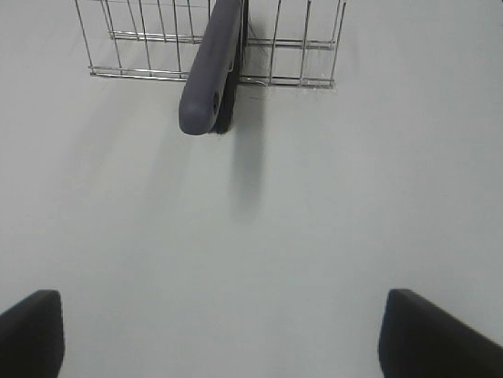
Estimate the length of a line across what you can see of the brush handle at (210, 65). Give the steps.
Physical size ≈ 2.8 cm
Opposite edges: (194, 61), (228, 71)
Size in the image = sqrt((228 - 194)^2 + (71 - 61)^2) = 35 px
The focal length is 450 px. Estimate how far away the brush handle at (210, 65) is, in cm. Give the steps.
Depth = focal length * physical size / size in the image = 450 * 2.8 / 35 = 36.0 cm
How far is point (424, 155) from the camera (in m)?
0.47
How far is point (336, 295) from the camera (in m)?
0.38
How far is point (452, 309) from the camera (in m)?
0.37
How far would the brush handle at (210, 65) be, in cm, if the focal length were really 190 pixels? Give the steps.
Depth = focal length * physical size / size in the image = 190 * 2.8 / 35 = 15.2 cm
